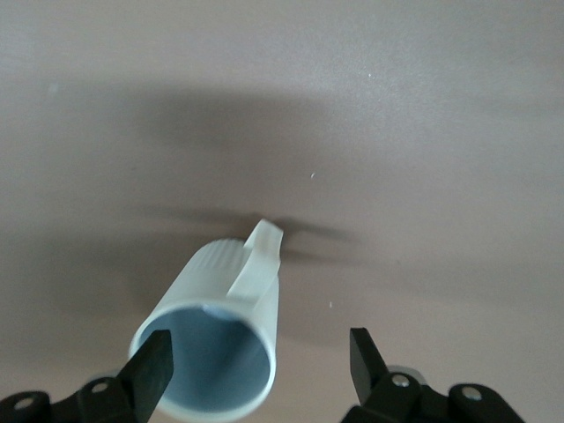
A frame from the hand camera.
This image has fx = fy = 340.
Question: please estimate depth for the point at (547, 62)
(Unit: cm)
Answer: 21.5 cm

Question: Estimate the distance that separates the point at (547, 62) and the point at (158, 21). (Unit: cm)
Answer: 25.1 cm

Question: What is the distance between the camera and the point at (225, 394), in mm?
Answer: 208 mm

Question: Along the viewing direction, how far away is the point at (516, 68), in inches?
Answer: 8.5 in

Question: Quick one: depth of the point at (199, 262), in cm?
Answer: 23.9 cm

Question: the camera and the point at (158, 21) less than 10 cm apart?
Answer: no

